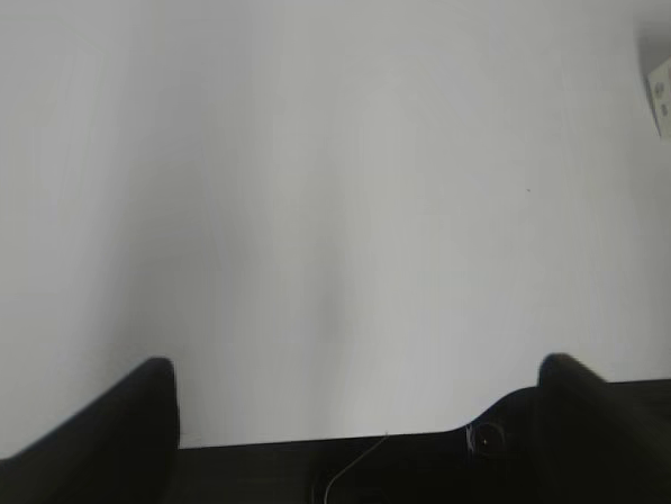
the point at <219, 420> depth value ... 339 millimeters.
depth at the point at <14, 318> ... 349 millimeters.
depth to the point at <480, 241> ... 364 millimeters.
